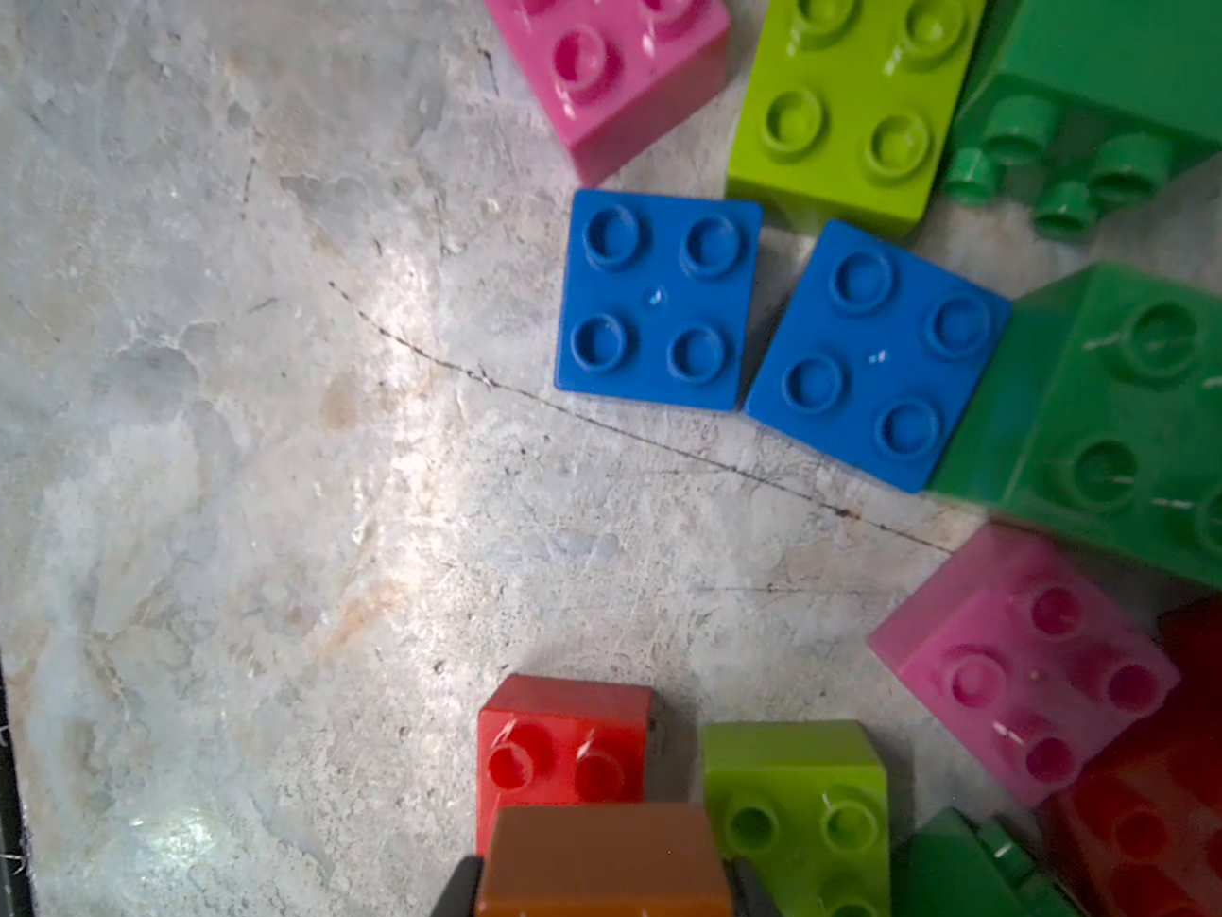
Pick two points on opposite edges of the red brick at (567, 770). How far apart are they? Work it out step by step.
Physical size: about 3.1 cm
Opposite edges: (478, 763), (645, 777)
Apparent size = sqrt((645 - 478)^2 + (777 - 763)^2) = 168 px
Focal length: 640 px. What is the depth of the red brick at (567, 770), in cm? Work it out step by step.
Distance from the camera = focal length * physical size / apparent size = 640 * 3.1 / 168 = 11.8 cm
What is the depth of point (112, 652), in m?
0.15
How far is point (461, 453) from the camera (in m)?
0.13
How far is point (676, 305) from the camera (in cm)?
10.5
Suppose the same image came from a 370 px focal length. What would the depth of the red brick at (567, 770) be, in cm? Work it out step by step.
Distance from the camera = focal length * physical size / apparent size = 370 * 3.1 / 168 = 6.8 cm
